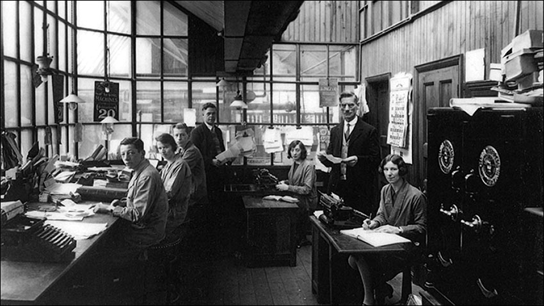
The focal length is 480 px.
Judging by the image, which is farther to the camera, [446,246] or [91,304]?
[446,246]

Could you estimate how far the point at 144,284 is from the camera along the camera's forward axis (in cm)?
207

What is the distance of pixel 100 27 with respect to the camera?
17.1ft

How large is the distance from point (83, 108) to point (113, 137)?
0.54 m

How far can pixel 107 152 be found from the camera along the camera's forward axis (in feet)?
17.3

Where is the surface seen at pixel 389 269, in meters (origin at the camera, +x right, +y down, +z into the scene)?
(0.60, 0.60, 2.46)

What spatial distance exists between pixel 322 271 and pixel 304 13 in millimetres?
3463

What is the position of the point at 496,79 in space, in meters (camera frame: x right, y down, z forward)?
(1.18, -0.39, 2.53)

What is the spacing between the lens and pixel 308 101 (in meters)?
5.70

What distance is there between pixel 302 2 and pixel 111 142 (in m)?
3.79

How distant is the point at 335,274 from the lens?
277 cm

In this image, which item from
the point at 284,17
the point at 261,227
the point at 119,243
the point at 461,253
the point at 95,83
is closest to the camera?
the point at 461,253

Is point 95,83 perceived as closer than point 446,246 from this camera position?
No

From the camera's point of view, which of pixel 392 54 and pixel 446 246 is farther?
pixel 392 54

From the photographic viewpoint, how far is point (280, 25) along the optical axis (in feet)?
9.08

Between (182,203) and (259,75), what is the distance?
249 cm

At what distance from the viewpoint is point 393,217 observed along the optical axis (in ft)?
10.2

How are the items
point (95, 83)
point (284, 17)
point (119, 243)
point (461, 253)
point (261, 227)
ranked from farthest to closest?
1. point (95, 83)
2. point (261, 227)
3. point (119, 243)
4. point (284, 17)
5. point (461, 253)

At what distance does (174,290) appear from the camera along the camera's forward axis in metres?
2.23

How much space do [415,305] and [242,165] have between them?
12.7ft

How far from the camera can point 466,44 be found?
288 cm

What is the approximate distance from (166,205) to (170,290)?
1056mm

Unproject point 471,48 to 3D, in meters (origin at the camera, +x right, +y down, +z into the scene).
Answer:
(1.17, -0.61, 2.83)
